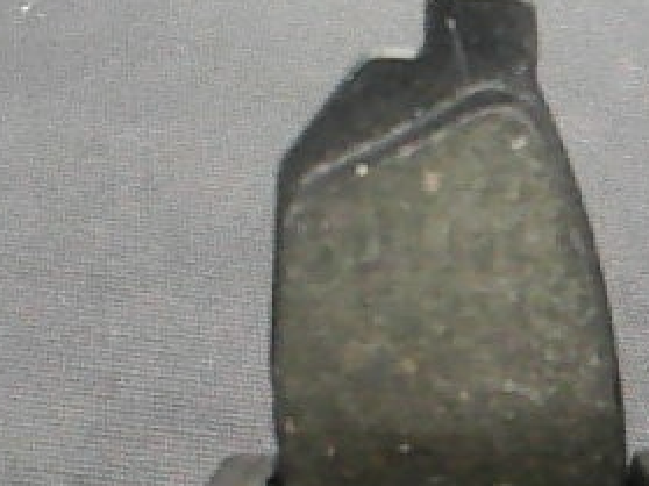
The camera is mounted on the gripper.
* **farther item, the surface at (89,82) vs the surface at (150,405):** surface at (89,82)
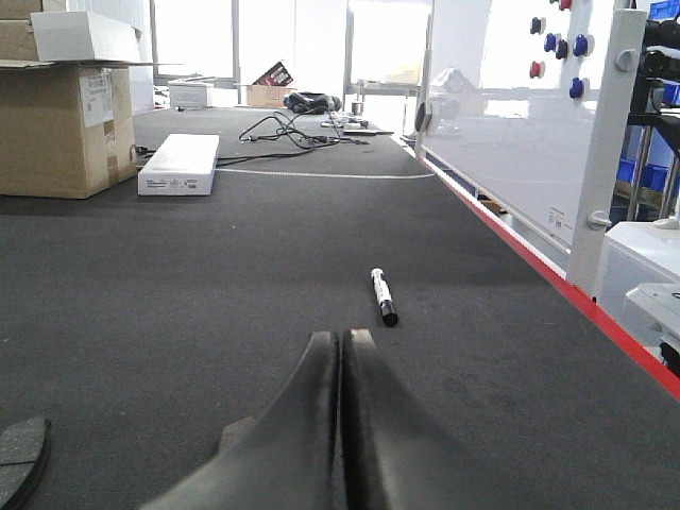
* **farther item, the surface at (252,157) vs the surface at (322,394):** surface at (252,157)
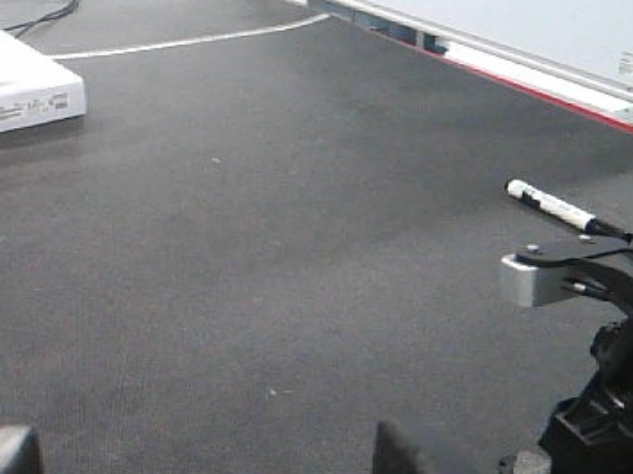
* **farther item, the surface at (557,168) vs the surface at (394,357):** surface at (557,168)
